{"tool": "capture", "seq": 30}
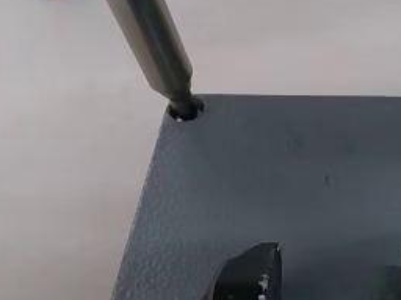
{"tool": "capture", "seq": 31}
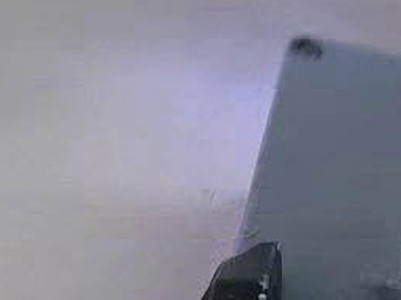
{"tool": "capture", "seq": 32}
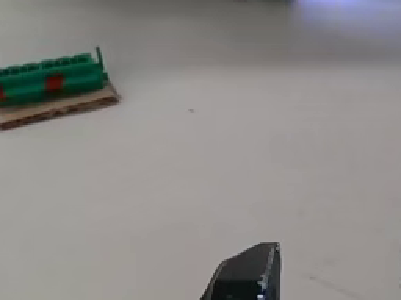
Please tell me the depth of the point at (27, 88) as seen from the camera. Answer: 27.1 centimetres
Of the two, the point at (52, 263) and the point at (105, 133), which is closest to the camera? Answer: the point at (52, 263)
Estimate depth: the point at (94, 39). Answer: 31.3 centimetres
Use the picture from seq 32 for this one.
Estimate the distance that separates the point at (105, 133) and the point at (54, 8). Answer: 9.9 centimetres
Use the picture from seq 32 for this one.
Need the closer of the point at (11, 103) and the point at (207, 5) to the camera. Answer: the point at (11, 103)
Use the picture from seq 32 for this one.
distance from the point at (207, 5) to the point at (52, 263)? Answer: 16.3 centimetres
